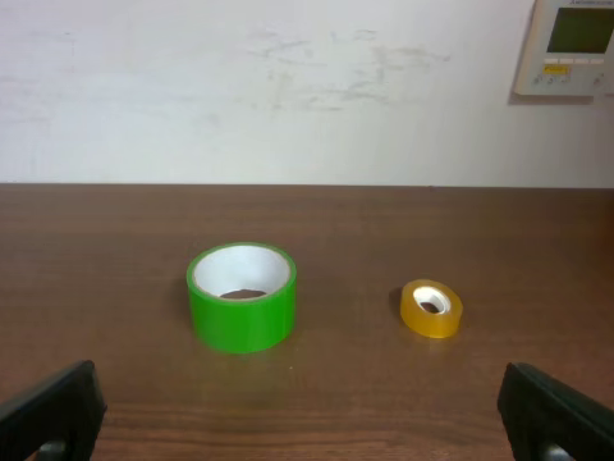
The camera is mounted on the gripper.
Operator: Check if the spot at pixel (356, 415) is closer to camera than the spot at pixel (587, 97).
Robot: yes
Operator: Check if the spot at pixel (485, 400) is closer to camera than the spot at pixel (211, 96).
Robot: yes
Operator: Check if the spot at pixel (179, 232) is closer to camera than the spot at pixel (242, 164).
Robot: yes
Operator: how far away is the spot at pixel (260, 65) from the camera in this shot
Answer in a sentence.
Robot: The camera depth at the spot at pixel (260, 65) is 555 mm.
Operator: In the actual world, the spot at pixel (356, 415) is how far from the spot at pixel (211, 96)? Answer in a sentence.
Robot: The real-world distance between the spot at pixel (356, 415) and the spot at pixel (211, 96) is approximately 453 mm.
